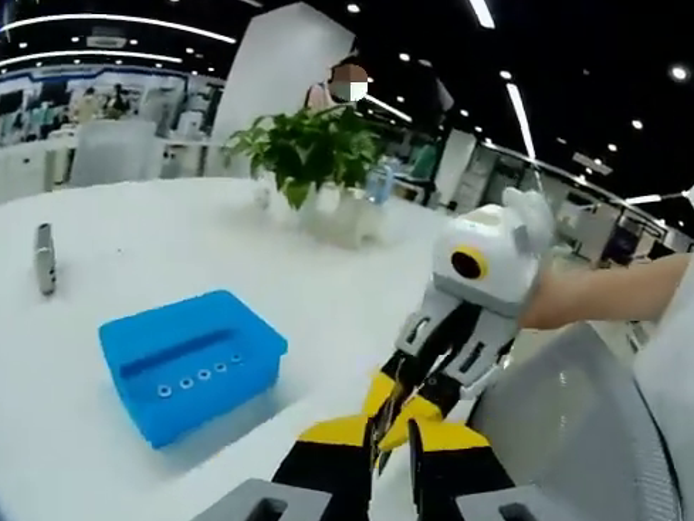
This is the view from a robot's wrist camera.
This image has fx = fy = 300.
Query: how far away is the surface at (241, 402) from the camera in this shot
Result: 25.7 cm
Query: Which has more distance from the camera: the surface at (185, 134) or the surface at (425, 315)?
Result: the surface at (185, 134)
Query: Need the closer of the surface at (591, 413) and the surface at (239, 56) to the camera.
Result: the surface at (591, 413)
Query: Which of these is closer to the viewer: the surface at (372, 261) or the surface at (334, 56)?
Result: the surface at (372, 261)
